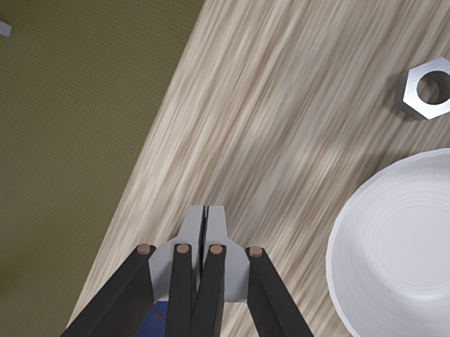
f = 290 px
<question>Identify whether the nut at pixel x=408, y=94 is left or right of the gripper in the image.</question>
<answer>right</answer>
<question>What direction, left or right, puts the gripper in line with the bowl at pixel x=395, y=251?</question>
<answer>right</answer>
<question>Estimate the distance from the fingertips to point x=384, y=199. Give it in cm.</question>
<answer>12 cm</answer>
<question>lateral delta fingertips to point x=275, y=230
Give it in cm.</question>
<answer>right 5 cm</answer>
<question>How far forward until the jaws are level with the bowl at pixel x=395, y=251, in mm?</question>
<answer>34 mm</answer>
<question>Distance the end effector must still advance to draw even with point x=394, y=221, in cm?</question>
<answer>4 cm</answer>
